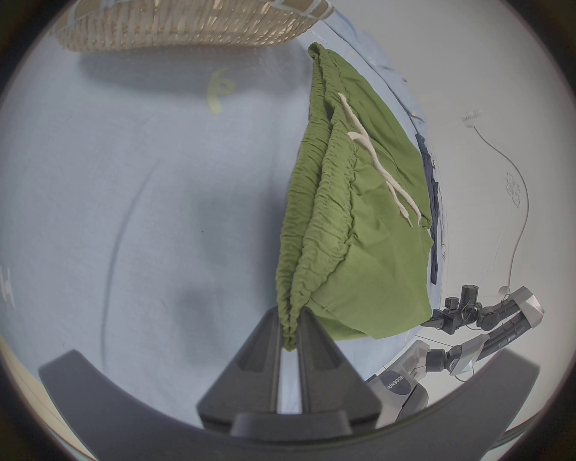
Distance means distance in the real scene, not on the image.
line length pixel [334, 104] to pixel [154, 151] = 15.7 cm
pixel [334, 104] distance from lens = 12.4 cm
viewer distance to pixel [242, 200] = 9.5 cm
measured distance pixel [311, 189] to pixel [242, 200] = 4.6 cm
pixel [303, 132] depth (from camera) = 12.8 cm
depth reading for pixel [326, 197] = 9.0 cm
